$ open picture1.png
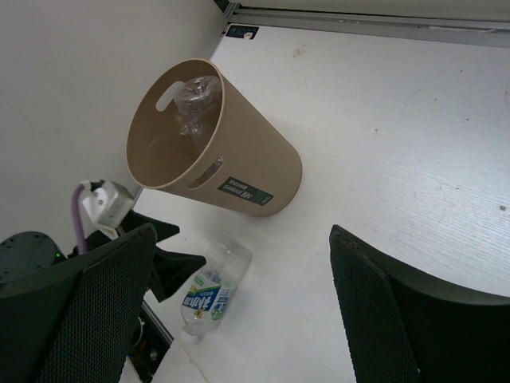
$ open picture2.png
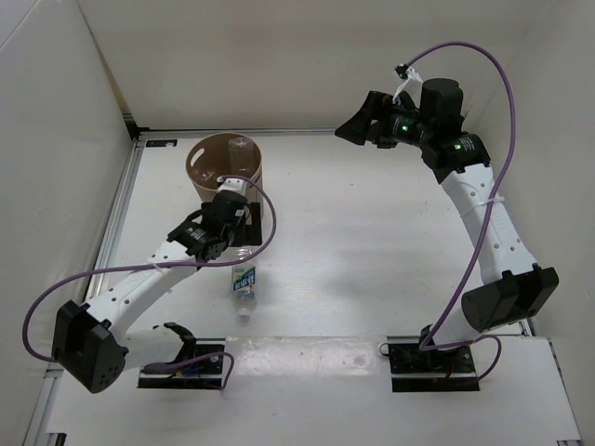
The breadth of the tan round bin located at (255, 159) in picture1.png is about 6.6 inches.
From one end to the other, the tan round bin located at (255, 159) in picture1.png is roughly 11.2 inches.
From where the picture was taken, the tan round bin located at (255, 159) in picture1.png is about 17.3 inches away.
